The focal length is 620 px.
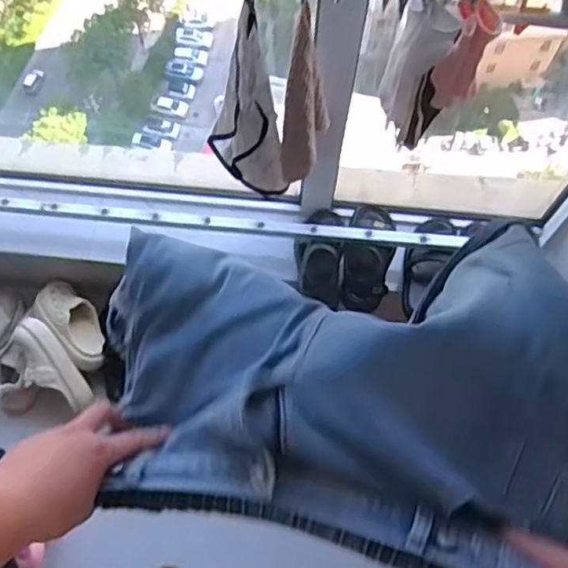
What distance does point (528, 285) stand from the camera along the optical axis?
1.915 feet

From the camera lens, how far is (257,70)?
0.96 metres

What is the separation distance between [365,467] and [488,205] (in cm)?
137.1

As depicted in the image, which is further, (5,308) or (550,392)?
(5,308)

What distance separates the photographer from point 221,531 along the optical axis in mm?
1657

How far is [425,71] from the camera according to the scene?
3.132 feet

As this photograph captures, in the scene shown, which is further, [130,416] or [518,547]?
[130,416]

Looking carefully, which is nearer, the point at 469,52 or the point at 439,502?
the point at 439,502

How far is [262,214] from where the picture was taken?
154.7cm

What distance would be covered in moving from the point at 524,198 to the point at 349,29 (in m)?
0.91

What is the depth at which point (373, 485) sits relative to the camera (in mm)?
518

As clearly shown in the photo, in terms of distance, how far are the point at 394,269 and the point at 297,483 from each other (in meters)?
1.04

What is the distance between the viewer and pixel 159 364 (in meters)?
0.63

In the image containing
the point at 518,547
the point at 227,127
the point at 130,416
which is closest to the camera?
the point at 518,547

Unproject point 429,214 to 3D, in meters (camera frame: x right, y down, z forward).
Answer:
(0.352, -0.169, 1.543)

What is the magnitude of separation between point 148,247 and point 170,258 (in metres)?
0.03

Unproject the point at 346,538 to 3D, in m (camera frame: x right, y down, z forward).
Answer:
(0.053, 0.218, 0.528)

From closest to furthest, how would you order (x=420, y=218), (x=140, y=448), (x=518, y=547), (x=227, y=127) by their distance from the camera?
1. (x=518, y=547)
2. (x=140, y=448)
3. (x=227, y=127)
4. (x=420, y=218)

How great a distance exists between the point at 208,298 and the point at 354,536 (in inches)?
10.25

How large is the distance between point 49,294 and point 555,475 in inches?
54.20

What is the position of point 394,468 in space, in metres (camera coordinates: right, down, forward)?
(0.092, 0.154, 0.518)

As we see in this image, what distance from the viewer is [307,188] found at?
59.75 inches

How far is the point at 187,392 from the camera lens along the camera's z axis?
0.61 m
